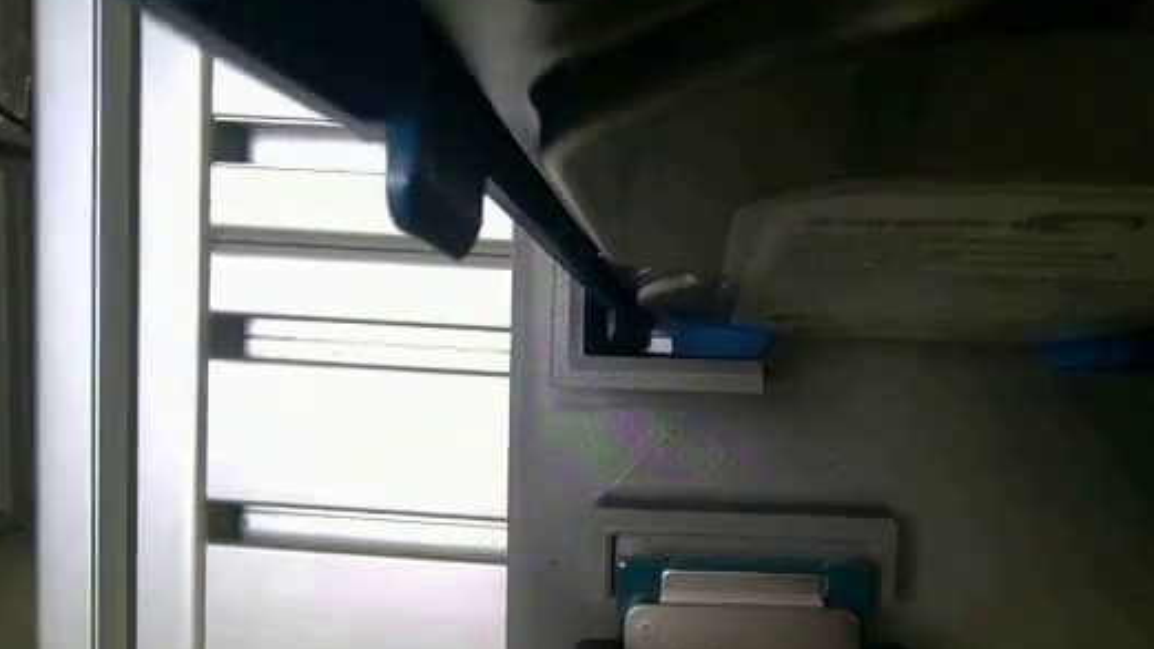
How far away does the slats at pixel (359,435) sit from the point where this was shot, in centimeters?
18.3 cm.
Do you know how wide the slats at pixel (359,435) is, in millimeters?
29 mm.
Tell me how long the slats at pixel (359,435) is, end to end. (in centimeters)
6.4 cm.
